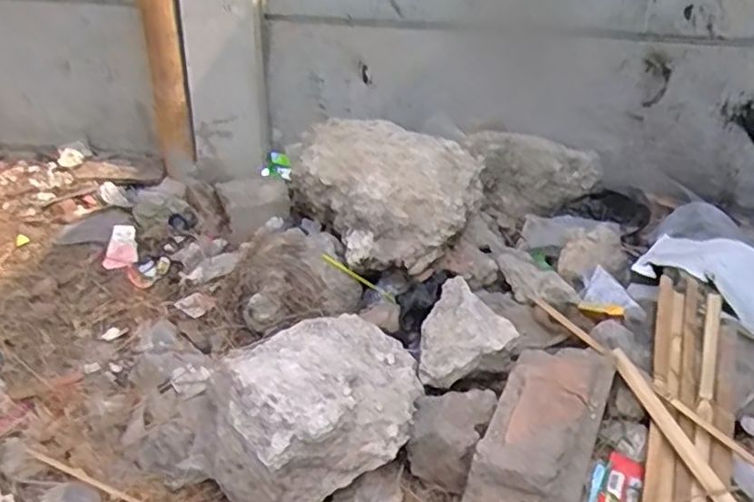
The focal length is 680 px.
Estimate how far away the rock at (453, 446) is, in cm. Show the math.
Endpoints: (488, 389), (448, 492)
Physical size: about 16.9 cm
Apparent size = sqrt((488 - 448)^2 + (492 - 389)^2) = 110 px
Depth = focal length * physical size / apparent size = 680 * 16.9 / 110 = 104.5 cm
